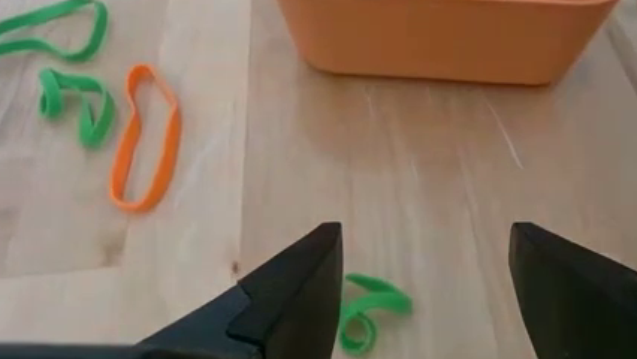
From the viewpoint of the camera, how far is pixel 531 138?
0.21 metres

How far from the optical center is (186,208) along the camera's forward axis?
0.21 m

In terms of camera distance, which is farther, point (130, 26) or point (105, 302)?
point (130, 26)

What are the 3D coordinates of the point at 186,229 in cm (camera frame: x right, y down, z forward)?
(-5.3, 2.0, 20.7)

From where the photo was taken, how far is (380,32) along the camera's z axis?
0.652 feet

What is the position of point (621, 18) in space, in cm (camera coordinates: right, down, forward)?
(16.3, -8.7, 23.8)

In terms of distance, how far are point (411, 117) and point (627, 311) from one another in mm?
167

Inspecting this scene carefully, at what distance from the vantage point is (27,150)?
0.24m

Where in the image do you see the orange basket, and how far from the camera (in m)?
(441,14), 0.182 m

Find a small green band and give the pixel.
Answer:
(368, 313)

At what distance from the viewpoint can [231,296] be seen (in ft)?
0.24

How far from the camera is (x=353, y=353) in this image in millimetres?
173

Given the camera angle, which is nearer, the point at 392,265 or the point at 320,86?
the point at 392,265

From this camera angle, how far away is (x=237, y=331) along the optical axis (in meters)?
0.06

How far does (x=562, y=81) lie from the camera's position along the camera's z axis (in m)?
0.22

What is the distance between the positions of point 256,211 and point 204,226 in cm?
2.2

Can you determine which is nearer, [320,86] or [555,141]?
[555,141]
